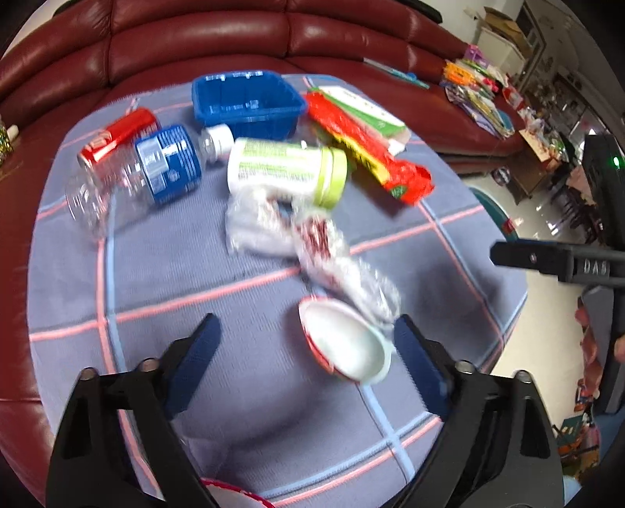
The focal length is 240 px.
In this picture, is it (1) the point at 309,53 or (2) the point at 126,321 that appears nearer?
(2) the point at 126,321

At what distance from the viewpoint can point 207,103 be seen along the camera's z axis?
26.7 centimetres

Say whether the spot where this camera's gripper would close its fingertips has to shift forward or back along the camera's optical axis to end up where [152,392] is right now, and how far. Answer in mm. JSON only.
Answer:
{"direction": "back", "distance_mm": 76}

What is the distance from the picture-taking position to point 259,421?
0.414ft

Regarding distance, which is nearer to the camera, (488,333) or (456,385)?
(456,385)

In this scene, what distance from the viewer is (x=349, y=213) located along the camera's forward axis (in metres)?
0.229

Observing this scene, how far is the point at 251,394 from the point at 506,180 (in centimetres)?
221.5

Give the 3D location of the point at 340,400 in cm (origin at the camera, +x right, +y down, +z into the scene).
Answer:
(2.4, 10.1, 14.3)

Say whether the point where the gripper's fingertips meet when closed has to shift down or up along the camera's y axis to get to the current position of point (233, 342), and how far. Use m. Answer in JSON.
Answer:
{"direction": "down", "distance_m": 0.025}

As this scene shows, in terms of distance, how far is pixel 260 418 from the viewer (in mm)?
127

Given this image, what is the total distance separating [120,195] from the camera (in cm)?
14.2

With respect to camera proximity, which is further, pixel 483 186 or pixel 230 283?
pixel 483 186

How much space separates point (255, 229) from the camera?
6.59 inches

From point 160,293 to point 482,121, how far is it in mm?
1357

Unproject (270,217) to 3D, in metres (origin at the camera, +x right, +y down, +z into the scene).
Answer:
(-0.025, -0.027, 0.169)

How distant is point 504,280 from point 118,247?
0.434 m

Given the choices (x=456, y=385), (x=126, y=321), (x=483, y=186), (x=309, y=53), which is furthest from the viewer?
(x=483, y=186)

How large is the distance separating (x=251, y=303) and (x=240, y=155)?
0.114 m

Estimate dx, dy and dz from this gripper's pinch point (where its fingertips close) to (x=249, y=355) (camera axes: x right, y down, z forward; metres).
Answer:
(-0.038, 0.033, 0.018)

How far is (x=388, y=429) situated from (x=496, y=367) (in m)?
0.145

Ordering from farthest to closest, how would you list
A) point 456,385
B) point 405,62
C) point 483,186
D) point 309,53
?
point 483,186 → point 405,62 → point 309,53 → point 456,385

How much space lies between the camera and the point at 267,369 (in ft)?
0.479

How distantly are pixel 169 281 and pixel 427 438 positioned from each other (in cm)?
23.9

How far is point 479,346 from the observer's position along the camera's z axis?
0.181 metres

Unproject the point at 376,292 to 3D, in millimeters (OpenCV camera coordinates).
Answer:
(50, 27, 164)

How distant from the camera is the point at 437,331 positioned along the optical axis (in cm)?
18.3

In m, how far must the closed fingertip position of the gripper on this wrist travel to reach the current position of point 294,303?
0.044
